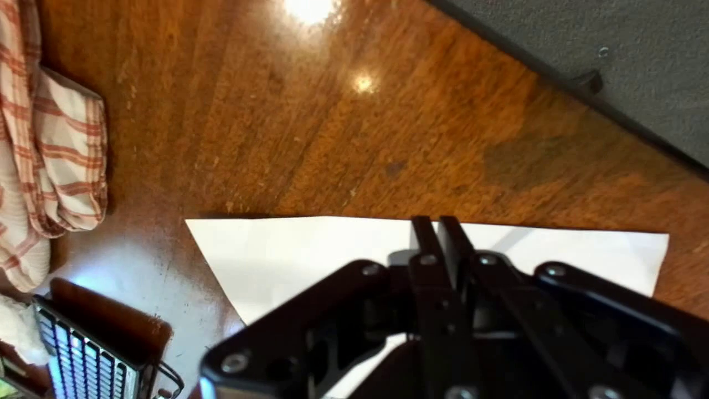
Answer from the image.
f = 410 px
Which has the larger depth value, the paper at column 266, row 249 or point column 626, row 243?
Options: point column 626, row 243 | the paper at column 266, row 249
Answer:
the paper at column 266, row 249
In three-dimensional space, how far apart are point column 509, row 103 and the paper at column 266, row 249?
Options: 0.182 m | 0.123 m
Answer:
0.182 m
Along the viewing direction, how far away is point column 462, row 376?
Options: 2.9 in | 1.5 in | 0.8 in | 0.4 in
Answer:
2.9 in
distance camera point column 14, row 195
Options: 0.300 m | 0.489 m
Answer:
0.300 m
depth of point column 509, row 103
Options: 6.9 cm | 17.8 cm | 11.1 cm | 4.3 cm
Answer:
17.8 cm
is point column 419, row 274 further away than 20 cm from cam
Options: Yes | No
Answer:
No
